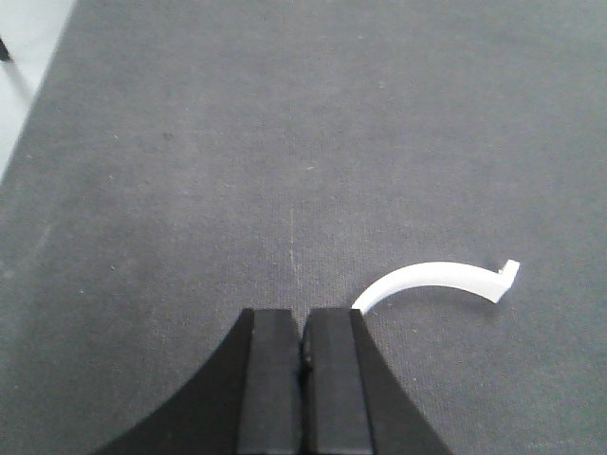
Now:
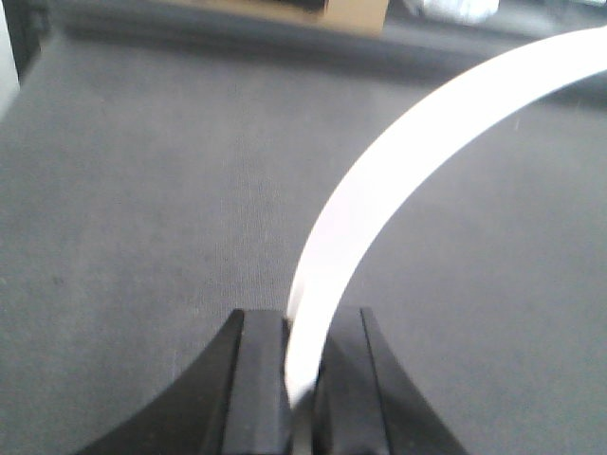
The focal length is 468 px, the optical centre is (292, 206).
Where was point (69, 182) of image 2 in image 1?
[166, 32]
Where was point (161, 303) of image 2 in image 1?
[272, 161]
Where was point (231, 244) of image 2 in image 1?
[342, 97]
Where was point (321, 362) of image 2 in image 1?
moved
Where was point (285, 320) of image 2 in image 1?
on the gripper
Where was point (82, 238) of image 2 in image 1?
[186, 92]
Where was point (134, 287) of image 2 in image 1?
[243, 144]
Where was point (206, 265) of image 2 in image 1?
[315, 121]
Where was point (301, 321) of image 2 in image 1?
moved
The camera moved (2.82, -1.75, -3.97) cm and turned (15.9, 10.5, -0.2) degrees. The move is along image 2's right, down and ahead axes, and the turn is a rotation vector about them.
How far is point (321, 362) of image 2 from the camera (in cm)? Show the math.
In image 1: it moved, so can't triangulate
Estimated depth ≈ 9.3 cm
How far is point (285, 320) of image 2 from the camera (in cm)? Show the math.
In image 1: it moves with the camera, so can't triangulate
Estimated depth ≈ 10.4 cm
